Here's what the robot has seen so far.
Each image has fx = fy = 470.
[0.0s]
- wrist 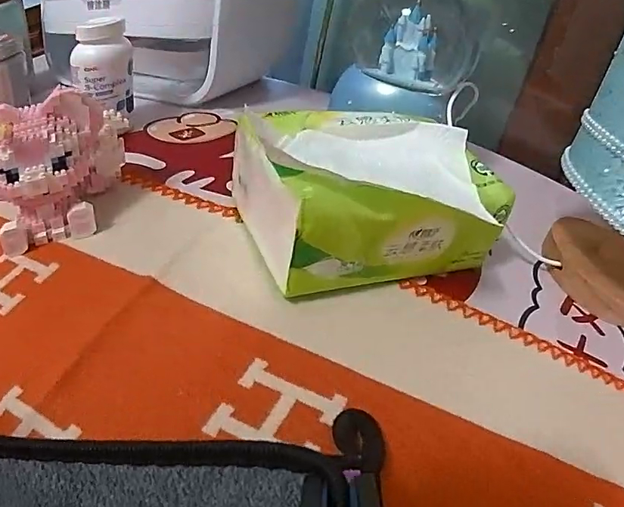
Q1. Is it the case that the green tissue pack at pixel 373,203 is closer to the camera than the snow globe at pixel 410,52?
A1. Yes.

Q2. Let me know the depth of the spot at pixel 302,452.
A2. Around 150 mm.

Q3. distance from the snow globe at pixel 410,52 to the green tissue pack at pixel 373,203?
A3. Straight line: 178 mm.

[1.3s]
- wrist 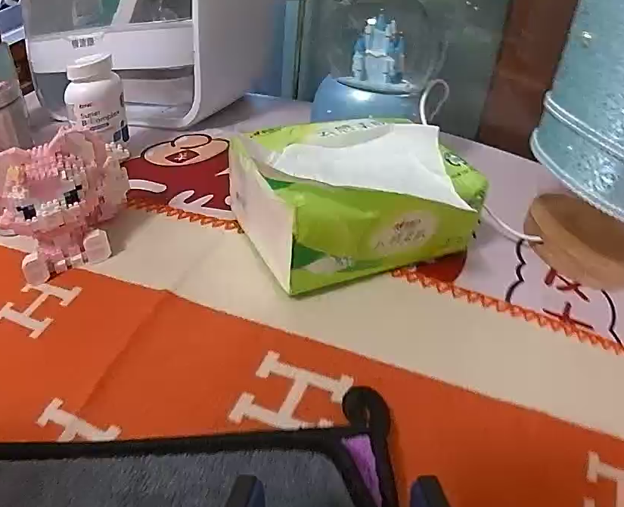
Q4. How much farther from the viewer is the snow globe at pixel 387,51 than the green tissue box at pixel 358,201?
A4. About 111 mm further away.

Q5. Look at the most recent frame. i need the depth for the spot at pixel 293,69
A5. About 535 mm from the camera.

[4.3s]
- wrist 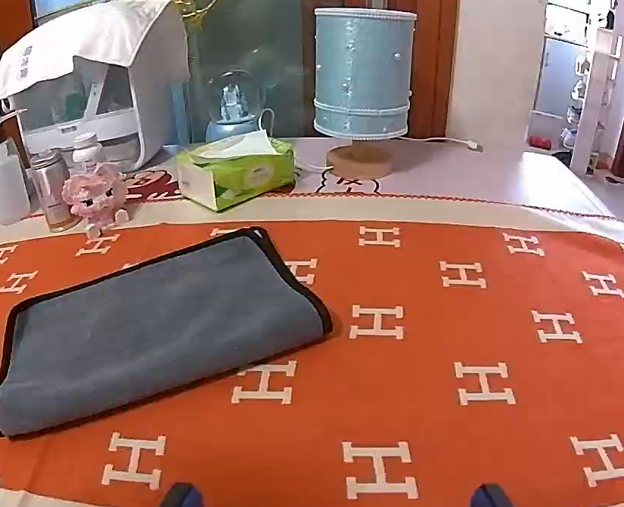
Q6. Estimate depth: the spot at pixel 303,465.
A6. 282 mm from the camera.

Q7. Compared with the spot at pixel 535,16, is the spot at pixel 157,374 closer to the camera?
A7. Yes.

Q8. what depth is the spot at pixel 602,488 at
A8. It's about 247 mm away.

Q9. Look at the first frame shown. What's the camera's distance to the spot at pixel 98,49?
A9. The spot at pixel 98,49 sits about 305 mm away.

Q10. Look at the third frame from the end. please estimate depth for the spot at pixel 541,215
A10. Somewhere near 357 mm.

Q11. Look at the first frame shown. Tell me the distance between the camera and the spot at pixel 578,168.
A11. Its depth is about 251 mm.

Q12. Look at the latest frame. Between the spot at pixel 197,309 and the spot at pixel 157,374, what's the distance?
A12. 85 mm or so.

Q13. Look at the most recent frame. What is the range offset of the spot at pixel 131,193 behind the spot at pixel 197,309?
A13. The gap is 274 mm.

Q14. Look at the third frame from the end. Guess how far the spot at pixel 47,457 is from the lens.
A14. Looks like 139 mm.

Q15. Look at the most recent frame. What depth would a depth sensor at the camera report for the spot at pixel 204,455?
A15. Around 291 mm.

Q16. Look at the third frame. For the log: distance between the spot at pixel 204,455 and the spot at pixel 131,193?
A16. My estimate is 499 mm.

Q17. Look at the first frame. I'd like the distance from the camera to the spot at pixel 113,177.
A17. I'd estimate 281 mm.

